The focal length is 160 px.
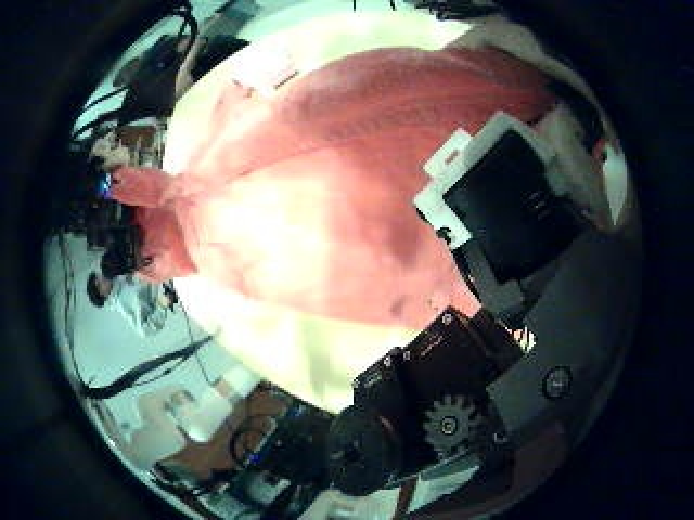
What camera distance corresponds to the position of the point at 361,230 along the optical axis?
0.481 feet

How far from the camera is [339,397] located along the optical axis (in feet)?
0.832

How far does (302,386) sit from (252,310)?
0.655 feet

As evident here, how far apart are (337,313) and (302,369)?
17.1 cm

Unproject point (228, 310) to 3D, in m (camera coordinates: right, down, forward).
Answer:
(-0.238, 0.117, 0.293)

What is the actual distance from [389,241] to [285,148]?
13.8 centimetres

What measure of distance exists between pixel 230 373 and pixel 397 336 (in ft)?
1.552

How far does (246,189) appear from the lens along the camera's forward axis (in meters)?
0.179

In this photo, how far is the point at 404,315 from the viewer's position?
15.8 centimetres

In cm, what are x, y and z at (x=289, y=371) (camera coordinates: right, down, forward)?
(-10.6, 23.6, 28.1)

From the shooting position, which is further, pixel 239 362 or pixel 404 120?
pixel 239 362

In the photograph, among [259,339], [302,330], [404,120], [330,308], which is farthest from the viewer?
[259,339]

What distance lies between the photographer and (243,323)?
284 millimetres

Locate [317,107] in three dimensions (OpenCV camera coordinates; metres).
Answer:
(-0.020, -0.126, 0.107)

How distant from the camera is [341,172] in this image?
0.449 ft

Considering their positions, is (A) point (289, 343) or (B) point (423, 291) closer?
(B) point (423, 291)

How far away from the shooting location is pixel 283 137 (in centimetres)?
13.5

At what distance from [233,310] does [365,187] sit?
13.07 inches

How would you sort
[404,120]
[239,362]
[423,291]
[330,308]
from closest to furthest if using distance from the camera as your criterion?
[404,120] → [423,291] → [330,308] → [239,362]

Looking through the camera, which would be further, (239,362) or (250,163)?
(239,362)

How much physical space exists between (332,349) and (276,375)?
8.87 inches

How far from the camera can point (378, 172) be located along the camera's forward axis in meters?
0.127

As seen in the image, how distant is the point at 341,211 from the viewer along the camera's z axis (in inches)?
5.82
